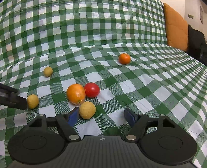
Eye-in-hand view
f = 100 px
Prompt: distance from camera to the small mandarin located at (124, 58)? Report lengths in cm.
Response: Depth: 28.3 centimetres.

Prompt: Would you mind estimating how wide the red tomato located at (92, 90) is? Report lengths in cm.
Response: That'd be about 2.8 centimetres.

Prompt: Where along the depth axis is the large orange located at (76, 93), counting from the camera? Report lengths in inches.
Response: Somewhere near 6.3 inches.

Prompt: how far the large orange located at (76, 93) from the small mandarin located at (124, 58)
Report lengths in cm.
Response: About 19.2 centimetres, straight-line.

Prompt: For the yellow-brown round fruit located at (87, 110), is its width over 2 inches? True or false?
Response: false

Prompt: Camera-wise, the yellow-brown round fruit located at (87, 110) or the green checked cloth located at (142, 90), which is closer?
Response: The yellow-brown round fruit sits closer.

